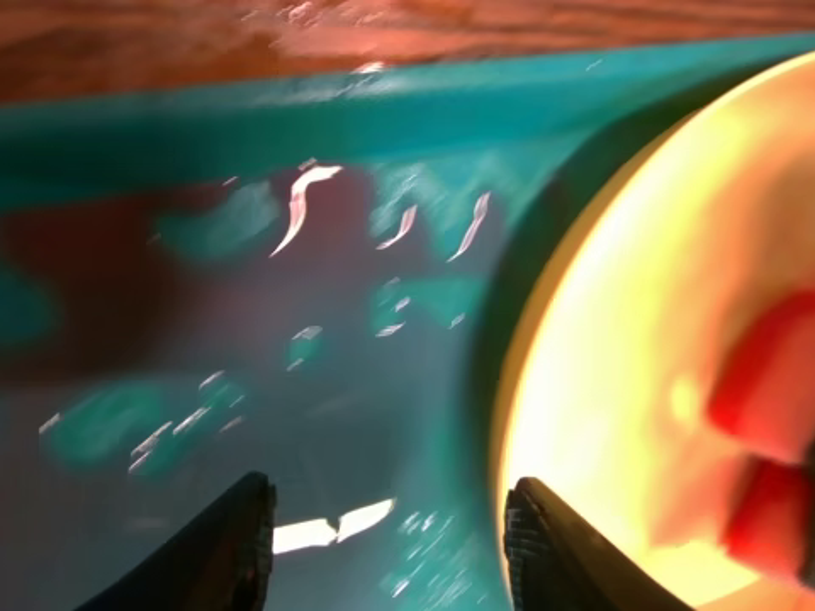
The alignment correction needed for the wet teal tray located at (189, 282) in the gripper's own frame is 4.0 cm left and 2.8 cm up.
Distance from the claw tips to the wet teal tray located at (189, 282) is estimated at 5.8 cm.
